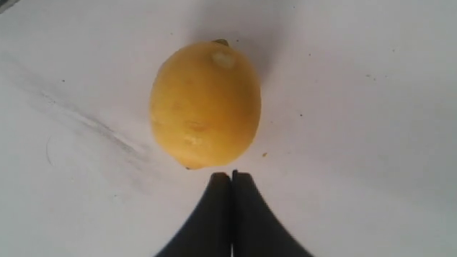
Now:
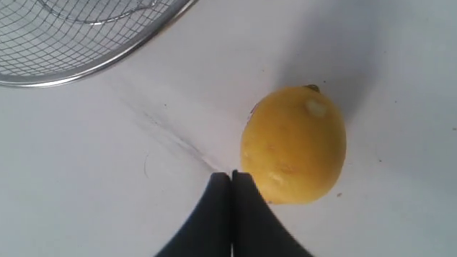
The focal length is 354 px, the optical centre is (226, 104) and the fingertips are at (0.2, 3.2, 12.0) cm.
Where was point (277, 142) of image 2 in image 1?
[184, 98]
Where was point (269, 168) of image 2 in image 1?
[179, 129]
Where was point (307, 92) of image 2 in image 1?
[214, 45]
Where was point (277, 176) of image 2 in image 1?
[189, 136]
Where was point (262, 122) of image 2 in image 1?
[166, 80]
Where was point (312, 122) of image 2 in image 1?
[219, 74]
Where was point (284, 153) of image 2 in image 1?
[192, 109]
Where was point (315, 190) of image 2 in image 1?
[231, 146]
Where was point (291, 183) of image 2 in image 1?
[204, 142]
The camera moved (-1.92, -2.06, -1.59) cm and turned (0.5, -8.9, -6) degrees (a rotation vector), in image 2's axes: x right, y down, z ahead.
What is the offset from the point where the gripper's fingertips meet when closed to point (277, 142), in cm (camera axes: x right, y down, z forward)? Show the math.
Same point in image 1: (184, 98)
Lens distortion: small
Corrected for the turn = (184, 98) rotated by (-0.5, 8.9, 6) degrees = (240, 100)
Disparity in y = 100 − 142 = -42 px
Pixels from centre = 100 − 104 = -4 px
Depth = (focal length × move down − pixels from centre × move ahead) ÷ disparity = (354 × (-2.06) − (-4) × (-1.59)) ÷ (-42) = (-729.24 − 6.36) ÷ (-42) = -735.6 ÷ (-42) = 17.5 cm
Right of the camera = (x − centre x) × depth ÷ focal length = (277 − 226) × 17.5 ÷ 354 = 2.5 cm
Down from the camera = (y − centre y) × depth ÷ focal length = (142 − 104) × 17.5 ÷ 354 = 1.9 cm
From the fingertips = (right, down, depth) − fingertips = (2.5, 1.9, 17.5) − (0.2, 3.2, 12.0) = (2.3, -1.3, 5.5) cm
If I closed now, would that point be between the fingertips? no
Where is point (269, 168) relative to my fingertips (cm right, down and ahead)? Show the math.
Same point in image 1: (179, 129)
Lens distortion: small
Corrected for the turn = (179, 129) rotated by (-0.5, 8.9, 6) degrees = (232, 130)
Disparity in y = 130 − 168 = -38 px
Pixels from centre = 130 − 104 = 26 px
Depth = (focal length × move down − pixels from centre × move ahead) ÷ disparity = (354 × (-2.06) − 26 × (-1.59)) ÷ (-38) = (-729.24 − (-41.34)) ÷ (-38) = -687.9 ÷ (-38) = 18.1 cm
Right of the camera = (x − centre x) × depth ÷ focal length = (269 − 226) × 18.1 ÷ 354 = 2.2 cm
Down from the camera = (y − centre y) × depth ÷ focal length = (168 − 104) × 18.1 ÷ 354 = 3.3 cm
From the fingertips = (right, down, depth) − fingertips = (2.2, 3.3, 18.1) − (0.2, 3.2, 12.0) = (2.0, 0.1, 6.1) cm
If I closed now, would that point be between the fingertips? no
